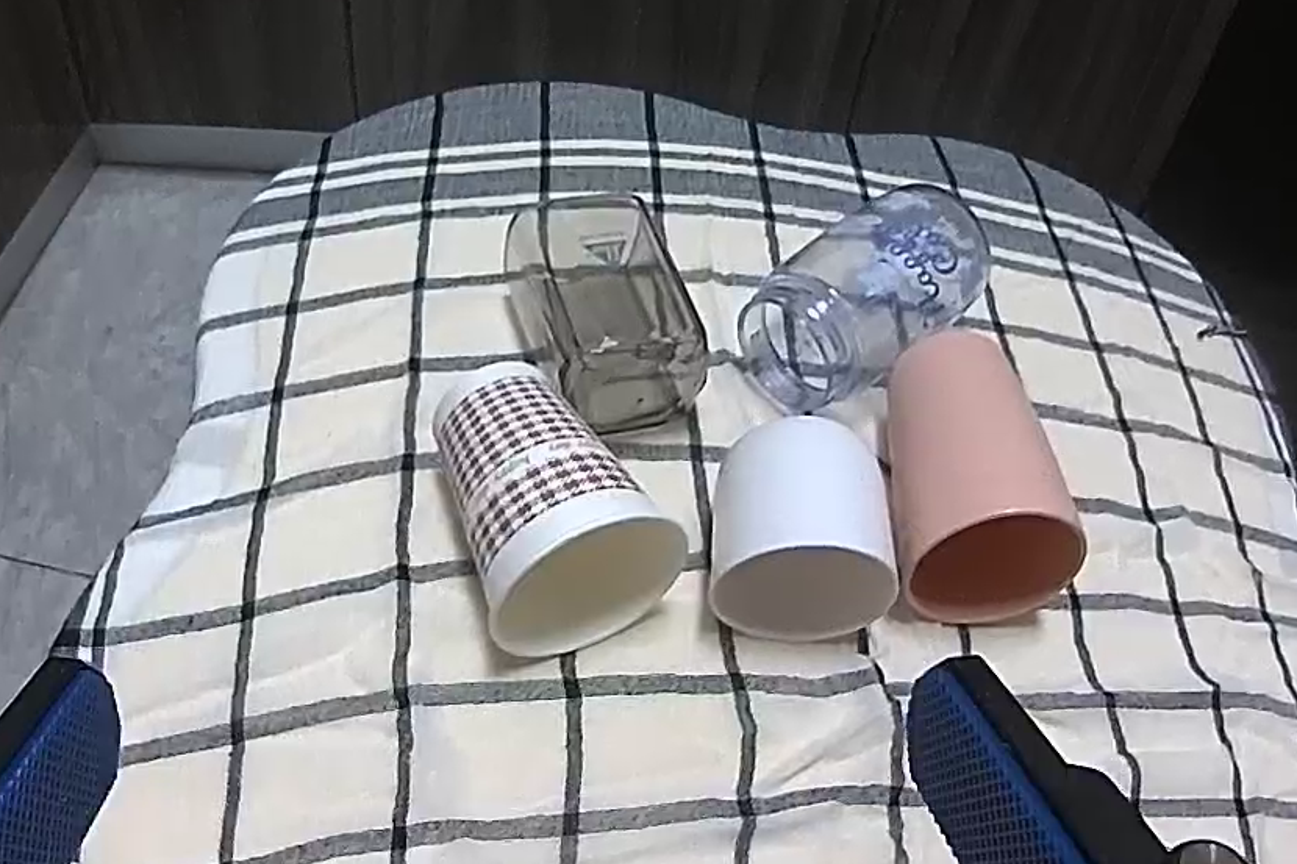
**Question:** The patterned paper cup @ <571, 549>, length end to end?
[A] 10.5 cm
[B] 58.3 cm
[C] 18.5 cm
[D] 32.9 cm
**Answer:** [A]

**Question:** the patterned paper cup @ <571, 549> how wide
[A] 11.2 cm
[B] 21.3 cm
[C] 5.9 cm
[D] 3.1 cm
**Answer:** [C]

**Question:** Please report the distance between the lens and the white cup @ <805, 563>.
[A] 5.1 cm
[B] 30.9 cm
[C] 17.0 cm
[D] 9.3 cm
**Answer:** [B]

